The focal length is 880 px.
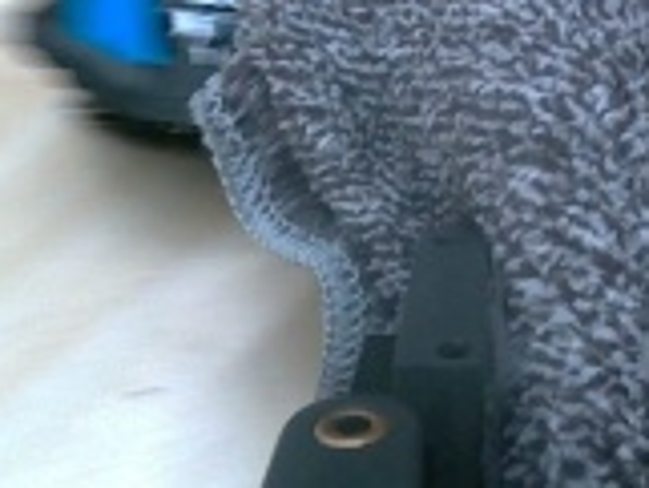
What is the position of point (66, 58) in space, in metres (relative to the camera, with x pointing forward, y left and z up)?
(0.166, 0.044, 0.033)

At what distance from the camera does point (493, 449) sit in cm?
7.5

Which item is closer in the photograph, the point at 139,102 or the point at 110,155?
the point at 139,102

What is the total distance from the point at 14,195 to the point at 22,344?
3.2 cm

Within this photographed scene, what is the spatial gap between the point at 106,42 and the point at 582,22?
0.329 feet

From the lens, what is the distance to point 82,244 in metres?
0.186

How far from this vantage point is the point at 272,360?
0.177m

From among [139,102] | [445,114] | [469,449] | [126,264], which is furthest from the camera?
[126,264]

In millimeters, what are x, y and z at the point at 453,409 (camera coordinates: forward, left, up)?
(70, -11, -13)

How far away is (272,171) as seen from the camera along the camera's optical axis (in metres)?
0.120

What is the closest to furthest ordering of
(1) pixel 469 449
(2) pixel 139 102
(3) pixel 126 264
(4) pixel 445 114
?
(1) pixel 469 449, (4) pixel 445 114, (2) pixel 139 102, (3) pixel 126 264

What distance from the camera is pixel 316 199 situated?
0.379 ft

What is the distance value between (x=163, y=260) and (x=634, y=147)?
11.6cm

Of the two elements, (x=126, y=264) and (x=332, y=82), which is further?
(x=126, y=264)

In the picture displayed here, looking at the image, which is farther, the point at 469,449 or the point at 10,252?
the point at 10,252

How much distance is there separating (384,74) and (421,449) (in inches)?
2.12

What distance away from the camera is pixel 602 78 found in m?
0.094

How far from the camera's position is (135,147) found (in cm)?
19.6

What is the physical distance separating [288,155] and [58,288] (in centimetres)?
8.2

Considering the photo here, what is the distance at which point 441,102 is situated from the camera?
0.098m

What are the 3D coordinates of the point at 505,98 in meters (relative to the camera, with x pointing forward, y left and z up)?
(0.094, -0.020, 0.016)

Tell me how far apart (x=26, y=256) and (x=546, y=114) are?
0.408ft

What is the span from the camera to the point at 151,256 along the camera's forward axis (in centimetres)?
18.6
